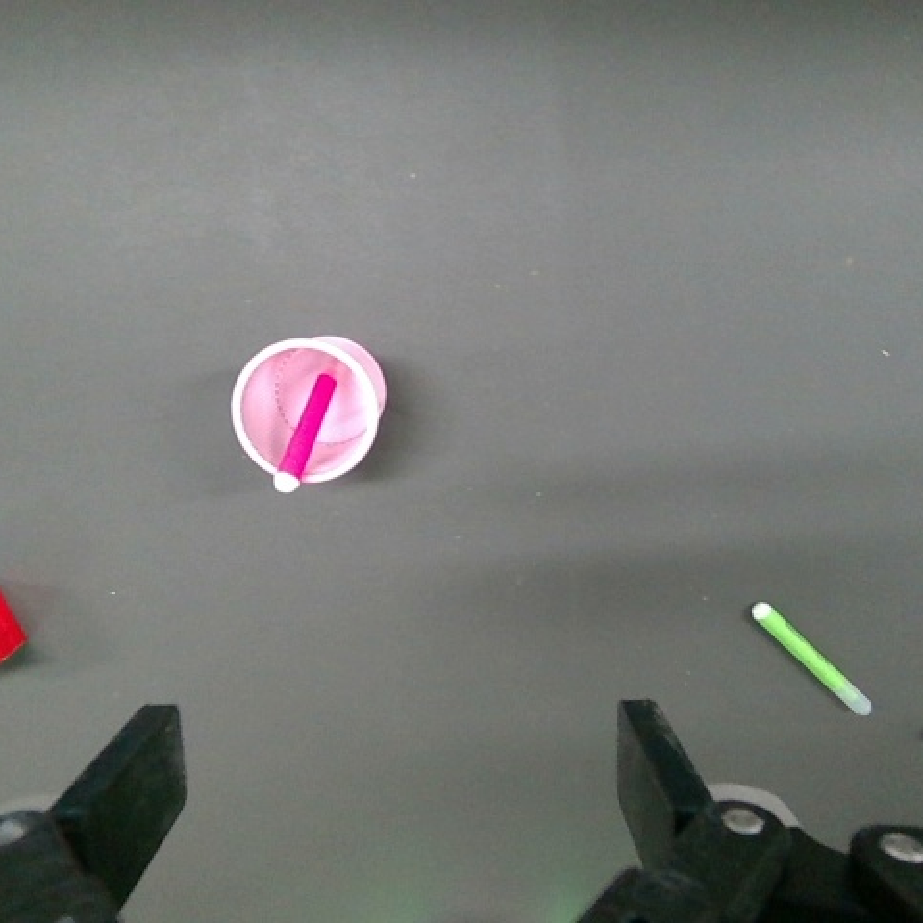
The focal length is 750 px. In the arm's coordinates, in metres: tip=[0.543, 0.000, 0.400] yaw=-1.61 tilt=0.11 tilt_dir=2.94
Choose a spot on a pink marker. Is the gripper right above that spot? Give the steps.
Pink marker: at (293, 466)
Where the gripper would land: (446, 445)
Error right in the picture ~ -0.088 m
Error up in the picture ~ 0.011 m, after correcting for the viewing angle (in raw pixels, the point is below the landing spot)
Picture right, in the arm's axes = (cos(yaw), sin(yaw)) = (cos(-1.61), sin(-1.61)) = (-0.039, -0.999)
Picture up, in the arm's axes = (-sin(yaw), cos(yaw)) = (0.999, -0.039)
Move = error right * picture right + error up * picture up = -0.088 * (-0.039, -0.999) + 0.011 * (0.999, -0.039) = (0.014, 0.087) m
New position = tip + move = (0.543, 0.000) + (0.014, 0.087) = (0.557, 0.087) m
Distance to move = sqrt(0.014**2 + 0.087**2) = 0.088 m
Lined up (within 0.02 m)? 0.088 >= 0.02, so no
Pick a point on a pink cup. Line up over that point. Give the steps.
Pink cup: at (262, 408)
Where the gripper would land: (446, 445)
Error right in the picture ~ -0.125 m
Error up in the picture ~ 0.037 m
Picture right, in the arm's axes = (cos(yaw), sin(yaw)) = (cos(-1.61), sin(-1.61)) = (-0.039, -0.999)
Picture up, in the arm's axes = (-sin(yaw), cos(yaw)) = (0.999, -0.039)
Move = error right * picture right + error up * picture up = -0.125 * (-0.039, -0.999) + 0.037 * (0.999, -0.039) = (0.042, 0.123) m
New position = tip + move = (0.543, 0.000) + (0.042, 0.123) = (0.585, 0.123) m
Distance to move = sqrt(0.042**2 + 0.123**2) = 0.130 m
Lined up already (within 0.02 m)? 0.130 >= 0.02, so no
